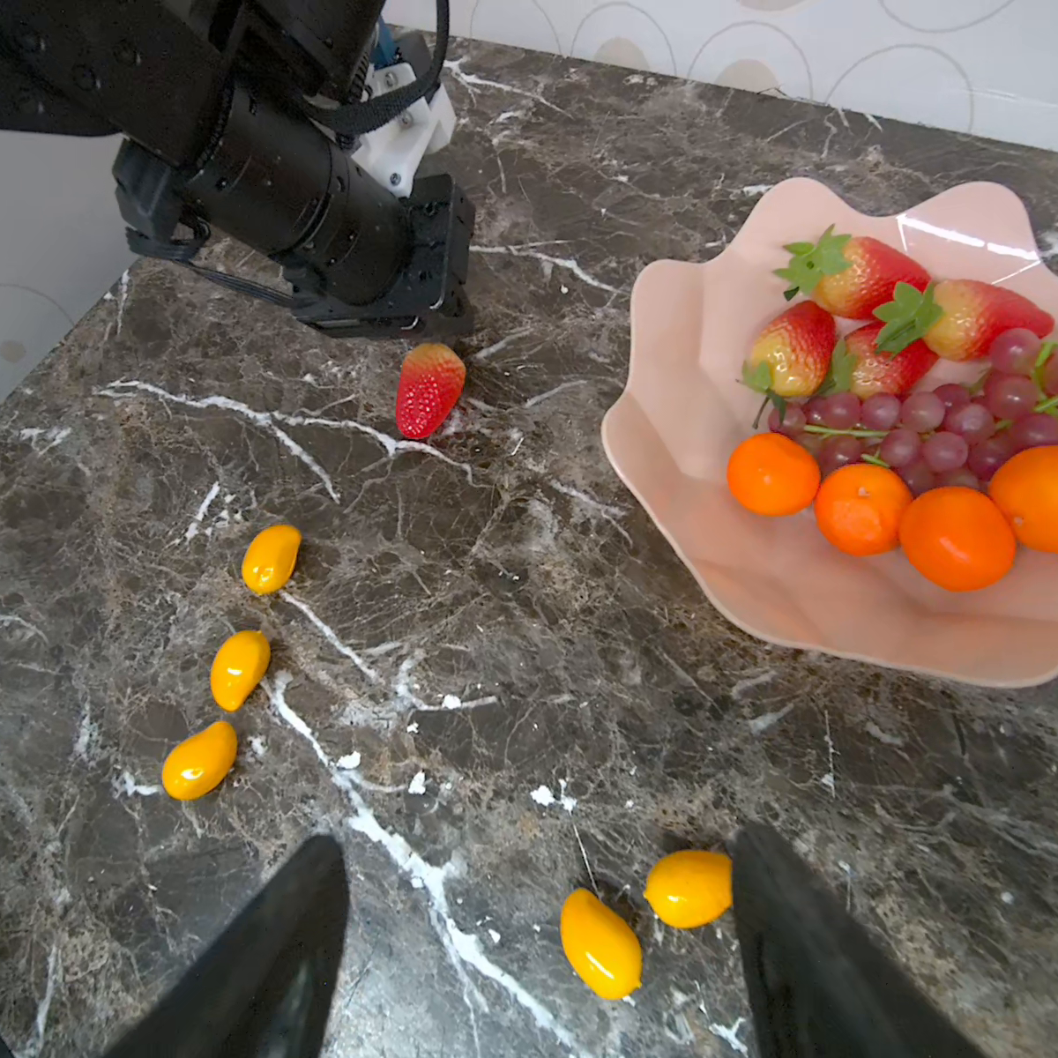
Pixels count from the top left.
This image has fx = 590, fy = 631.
Q1. If you put the fruit bowl at (803, 597) next to the small oval yellow fruit at (604, 949) on a table, which would be longer?
A1. The fruit bowl

Q2. Picture-wise, does getting the small oval yellow-orange fruit at (269, 563) to the small oval yellow fruit at (604, 949) require moving it down or up?
A2. Down

Q3. Can you tell me if the fruit bowl at (803, 597) is right or left of the small oval yellow-orange fruit at (269, 563) in this shot?
A3. Right

Q4. Is the fruit bowl at (803, 597) on the right-hand or left-hand side of the small oval yellow fruit at (604, 949) in this picture?
A4. Right

